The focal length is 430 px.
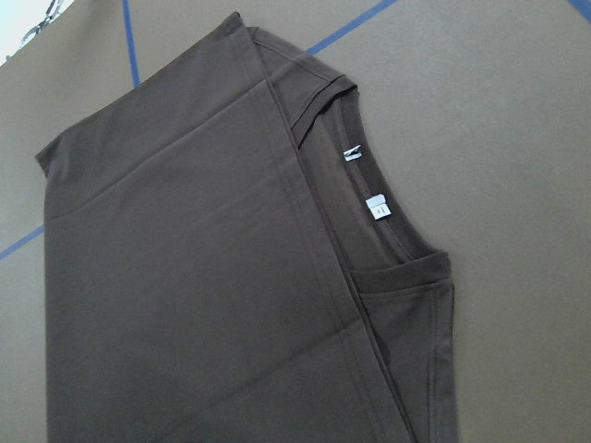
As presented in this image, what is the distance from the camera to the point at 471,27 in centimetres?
33.9

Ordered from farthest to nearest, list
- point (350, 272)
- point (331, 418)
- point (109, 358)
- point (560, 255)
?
point (109, 358)
point (350, 272)
point (331, 418)
point (560, 255)

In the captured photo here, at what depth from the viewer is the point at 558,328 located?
0.24m

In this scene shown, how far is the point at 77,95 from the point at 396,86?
45.3 centimetres

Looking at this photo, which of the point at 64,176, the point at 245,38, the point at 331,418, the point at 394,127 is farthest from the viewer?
the point at 64,176

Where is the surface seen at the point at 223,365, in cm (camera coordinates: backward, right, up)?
(-33.3, -5.7, -11.4)

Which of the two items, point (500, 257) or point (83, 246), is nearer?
point (500, 257)

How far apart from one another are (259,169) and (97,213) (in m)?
0.21

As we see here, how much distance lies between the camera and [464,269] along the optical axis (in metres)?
0.28

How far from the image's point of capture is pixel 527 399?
23.9 centimetres

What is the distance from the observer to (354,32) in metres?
0.39

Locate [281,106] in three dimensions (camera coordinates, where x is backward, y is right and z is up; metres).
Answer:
(-0.403, -0.015, 0.107)

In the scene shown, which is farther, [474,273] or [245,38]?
[245,38]

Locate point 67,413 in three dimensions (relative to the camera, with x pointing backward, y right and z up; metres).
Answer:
(-0.390, -0.210, -0.177)

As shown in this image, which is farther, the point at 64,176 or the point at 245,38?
the point at 64,176

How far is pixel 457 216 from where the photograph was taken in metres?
0.29

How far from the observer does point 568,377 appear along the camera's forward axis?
0.23 m

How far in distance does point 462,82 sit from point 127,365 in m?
0.36

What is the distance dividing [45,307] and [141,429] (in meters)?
0.20

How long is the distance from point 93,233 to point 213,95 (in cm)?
19.7

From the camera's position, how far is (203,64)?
1.574 ft

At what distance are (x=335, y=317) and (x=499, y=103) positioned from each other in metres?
0.19

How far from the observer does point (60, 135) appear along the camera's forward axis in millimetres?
562
